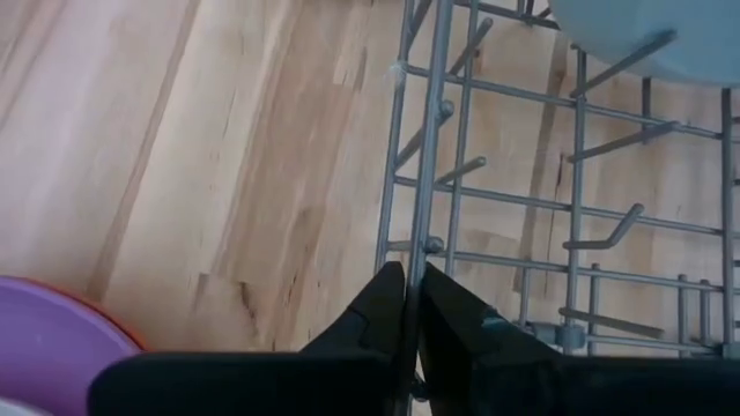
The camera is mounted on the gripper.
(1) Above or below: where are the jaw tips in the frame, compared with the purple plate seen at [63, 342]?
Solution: above
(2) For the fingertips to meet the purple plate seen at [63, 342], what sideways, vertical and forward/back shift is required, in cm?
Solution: left by 15.6 cm / down by 6.3 cm / forward by 4.4 cm
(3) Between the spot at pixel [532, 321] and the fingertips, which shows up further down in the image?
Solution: the spot at pixel [532, 321]
